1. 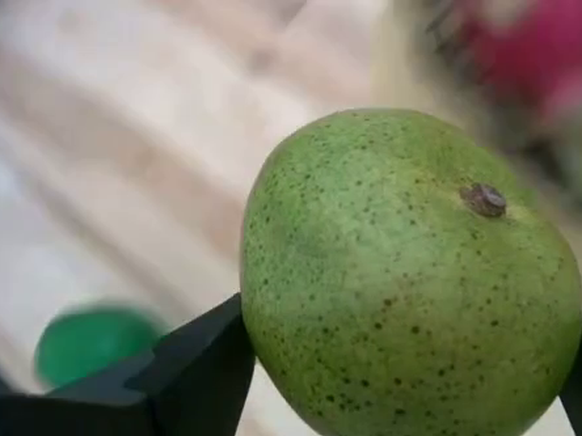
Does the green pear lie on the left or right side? right
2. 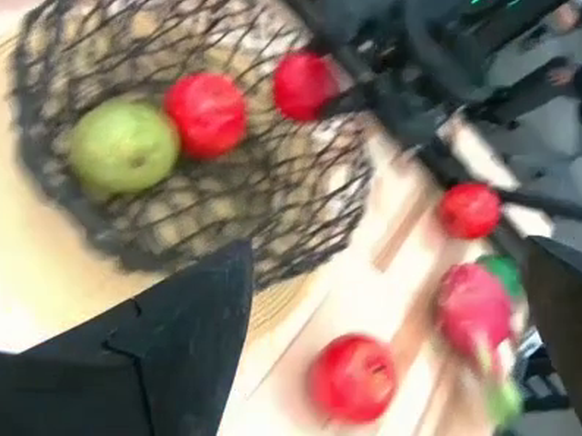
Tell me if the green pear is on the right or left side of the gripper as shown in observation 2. left
